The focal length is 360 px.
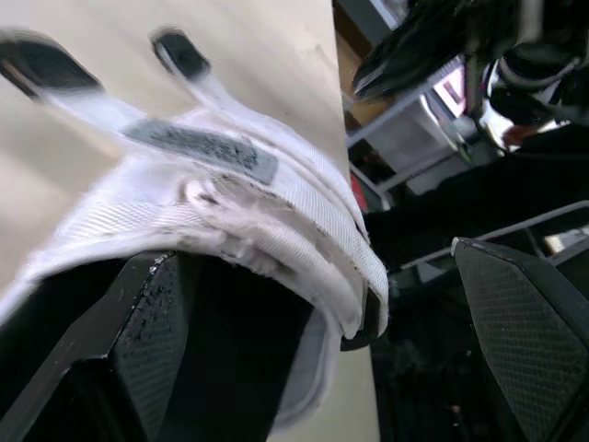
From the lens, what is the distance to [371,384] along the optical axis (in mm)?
193

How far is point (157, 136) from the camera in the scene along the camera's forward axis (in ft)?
0.306

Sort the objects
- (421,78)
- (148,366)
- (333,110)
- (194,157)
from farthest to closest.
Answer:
1. (333,110)
2. (421,78)
3. (194,157)
4. (148,366)

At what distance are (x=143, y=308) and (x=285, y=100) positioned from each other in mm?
246

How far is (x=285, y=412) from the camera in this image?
0.370 feet

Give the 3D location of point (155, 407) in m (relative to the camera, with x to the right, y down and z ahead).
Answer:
(-0.027, 0.036, 0.068)

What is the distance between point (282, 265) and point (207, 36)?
0.730ft

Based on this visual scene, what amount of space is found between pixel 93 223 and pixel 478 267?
9.5 cm

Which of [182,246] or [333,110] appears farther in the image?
[333,110]

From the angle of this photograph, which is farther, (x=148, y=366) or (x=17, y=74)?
(x=17, y=74)

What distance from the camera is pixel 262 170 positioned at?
0.099 meters

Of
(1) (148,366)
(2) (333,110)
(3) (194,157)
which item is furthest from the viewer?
(2) (333,110)

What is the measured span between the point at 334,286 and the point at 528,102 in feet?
0.976

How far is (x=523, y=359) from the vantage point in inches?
2.74

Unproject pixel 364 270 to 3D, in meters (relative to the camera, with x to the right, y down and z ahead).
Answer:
(0.019, 0.014, 0.102)

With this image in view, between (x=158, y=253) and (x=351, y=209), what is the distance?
0.217ft

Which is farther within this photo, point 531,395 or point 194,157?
point 194,157

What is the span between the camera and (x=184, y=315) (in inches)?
3.35

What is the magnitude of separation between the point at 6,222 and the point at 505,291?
5.15 inches

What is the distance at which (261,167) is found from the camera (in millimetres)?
100

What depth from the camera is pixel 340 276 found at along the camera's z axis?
0.095 meters

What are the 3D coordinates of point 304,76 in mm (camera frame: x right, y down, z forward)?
(7, -134, 337)

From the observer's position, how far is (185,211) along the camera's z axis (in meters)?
0.086
